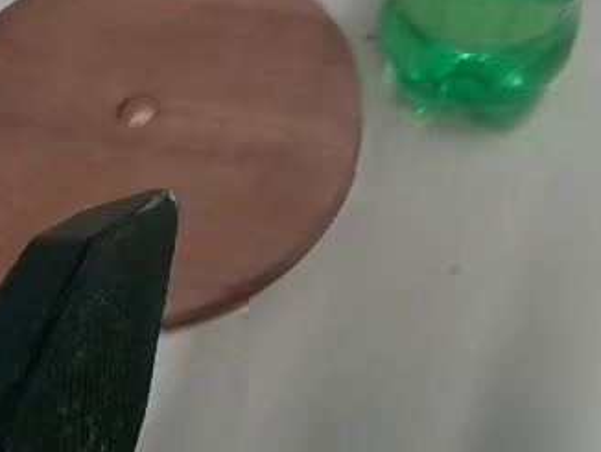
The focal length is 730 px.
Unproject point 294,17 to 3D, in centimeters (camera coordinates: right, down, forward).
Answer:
(-0.2, -7.1, 24.3)

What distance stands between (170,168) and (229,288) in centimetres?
4.4

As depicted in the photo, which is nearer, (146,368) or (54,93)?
(146,368)

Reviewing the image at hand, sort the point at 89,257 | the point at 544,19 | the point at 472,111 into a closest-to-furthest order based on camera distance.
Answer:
the point at 89,257 → the point at 544,19 → the point at 472,111

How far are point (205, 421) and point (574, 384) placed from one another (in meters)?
0.10

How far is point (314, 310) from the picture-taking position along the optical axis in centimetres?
20.8

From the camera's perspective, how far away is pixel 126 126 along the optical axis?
0.23 m

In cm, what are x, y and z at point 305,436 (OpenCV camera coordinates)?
(0.2, 5.4, 19.5)

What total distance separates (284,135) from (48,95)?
7.9 cm

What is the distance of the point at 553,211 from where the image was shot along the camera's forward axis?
0.21m

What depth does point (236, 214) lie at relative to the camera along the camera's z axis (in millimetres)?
213

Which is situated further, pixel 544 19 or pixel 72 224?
pixel 544 19

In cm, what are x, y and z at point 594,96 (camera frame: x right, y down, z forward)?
(9.5, -4.2, 22.6)

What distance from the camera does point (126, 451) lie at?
8.5 centimetres

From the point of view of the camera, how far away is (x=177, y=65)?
239 millimetres

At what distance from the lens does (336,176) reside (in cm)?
21.5

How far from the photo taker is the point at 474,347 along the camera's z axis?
199 mm

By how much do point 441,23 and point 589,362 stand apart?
0.10 m

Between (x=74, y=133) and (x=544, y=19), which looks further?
(x=74, y=133)

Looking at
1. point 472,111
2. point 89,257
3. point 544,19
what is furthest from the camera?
point 472,111

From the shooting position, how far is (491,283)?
0.20 metres

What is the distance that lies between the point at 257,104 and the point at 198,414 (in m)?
0.09

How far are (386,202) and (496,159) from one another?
0.122 ft
